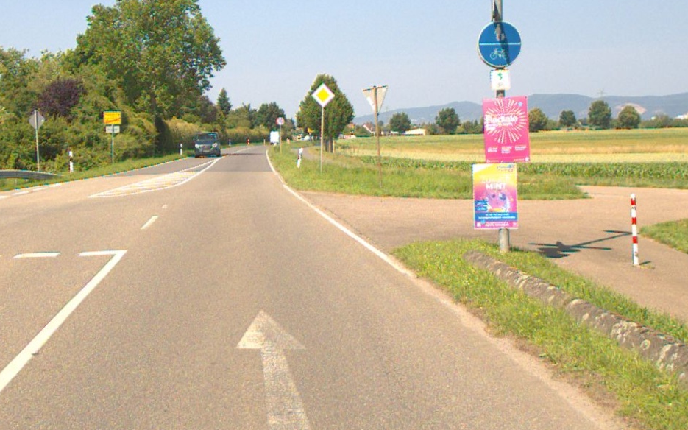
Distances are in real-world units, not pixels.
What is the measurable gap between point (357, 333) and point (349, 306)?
4.85ft

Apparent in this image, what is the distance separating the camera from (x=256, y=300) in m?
10.9

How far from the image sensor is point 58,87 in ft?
255

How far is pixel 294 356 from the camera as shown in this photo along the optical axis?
8.31 metres

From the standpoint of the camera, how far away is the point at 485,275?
38.3 feet

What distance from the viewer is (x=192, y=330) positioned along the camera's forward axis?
9.24 metres

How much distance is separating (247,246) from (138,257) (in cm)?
185

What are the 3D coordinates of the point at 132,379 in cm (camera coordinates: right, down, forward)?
(-134, 99, 752)

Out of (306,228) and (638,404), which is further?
(306,228)

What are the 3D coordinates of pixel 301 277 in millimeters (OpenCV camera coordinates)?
(-456, 625, 12674)

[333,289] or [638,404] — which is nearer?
[638,404]

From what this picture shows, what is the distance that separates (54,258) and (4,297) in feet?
11.9

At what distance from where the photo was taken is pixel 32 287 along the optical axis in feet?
39.8

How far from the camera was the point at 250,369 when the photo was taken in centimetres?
770

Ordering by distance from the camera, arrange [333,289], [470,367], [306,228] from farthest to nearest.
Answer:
[306,228] > [333,289] > [470,367]

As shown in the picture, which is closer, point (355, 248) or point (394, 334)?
point (394, 334)

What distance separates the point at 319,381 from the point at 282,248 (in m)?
8.54

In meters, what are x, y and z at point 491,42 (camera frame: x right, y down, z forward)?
(2.01, -2.23, 16.18)

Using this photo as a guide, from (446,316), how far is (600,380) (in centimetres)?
279

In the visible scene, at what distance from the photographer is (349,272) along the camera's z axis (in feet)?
42.8

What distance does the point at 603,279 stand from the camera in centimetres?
1369

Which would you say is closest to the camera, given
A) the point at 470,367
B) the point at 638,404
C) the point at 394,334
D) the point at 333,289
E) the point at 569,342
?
the point at 638,404

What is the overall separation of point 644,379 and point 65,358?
3.80 metres
